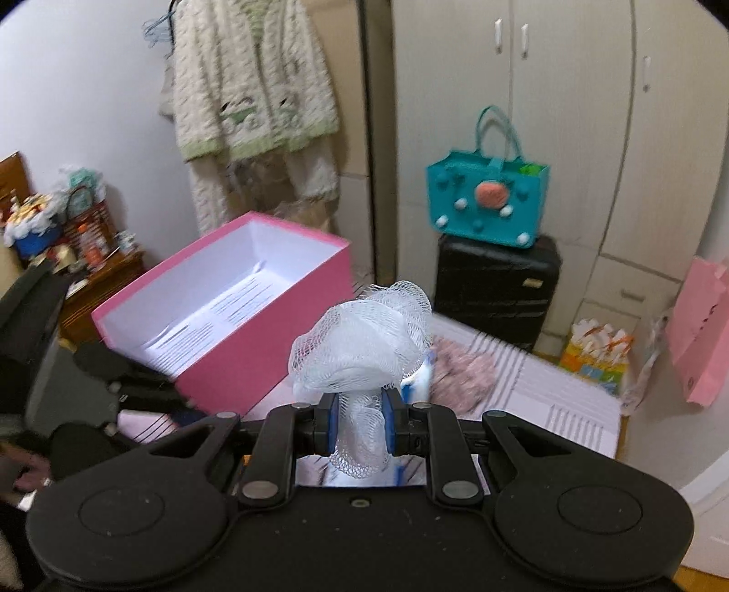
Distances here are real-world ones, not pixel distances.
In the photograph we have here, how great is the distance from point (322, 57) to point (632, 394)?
1.513 meters

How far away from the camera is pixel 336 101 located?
1042 millimetres

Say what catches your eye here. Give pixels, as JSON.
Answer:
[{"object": "white mesh puff", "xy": [365, 337]}]

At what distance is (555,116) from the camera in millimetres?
672

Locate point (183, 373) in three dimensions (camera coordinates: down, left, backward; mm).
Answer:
(48, 147, -254)

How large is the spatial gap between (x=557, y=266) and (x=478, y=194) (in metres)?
0.279

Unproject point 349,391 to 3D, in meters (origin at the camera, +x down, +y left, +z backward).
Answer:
(0.030, 0.004, -0.131)

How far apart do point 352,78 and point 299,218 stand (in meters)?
0.544

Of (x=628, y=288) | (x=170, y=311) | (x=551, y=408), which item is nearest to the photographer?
(x=551, y=408)

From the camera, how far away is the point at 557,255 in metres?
0.796

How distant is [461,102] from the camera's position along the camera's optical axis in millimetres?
777

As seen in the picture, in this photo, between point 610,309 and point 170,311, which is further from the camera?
point 610,309

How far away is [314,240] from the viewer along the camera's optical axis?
1.401 feet

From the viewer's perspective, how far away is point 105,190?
0.968 metres

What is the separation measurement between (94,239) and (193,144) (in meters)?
0.517

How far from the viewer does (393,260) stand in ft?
4.334

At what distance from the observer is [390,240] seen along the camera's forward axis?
1307 mm

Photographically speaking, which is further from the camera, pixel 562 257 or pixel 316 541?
pixel 562 257
